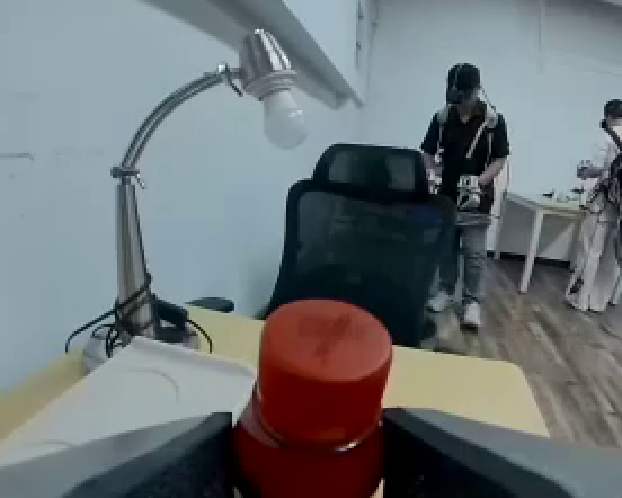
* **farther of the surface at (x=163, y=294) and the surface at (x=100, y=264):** The surface at (x=163, y=294)
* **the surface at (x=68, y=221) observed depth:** 559 millimetres
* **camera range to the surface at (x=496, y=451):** 66 millimetres
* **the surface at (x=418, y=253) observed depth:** 969 millimetres
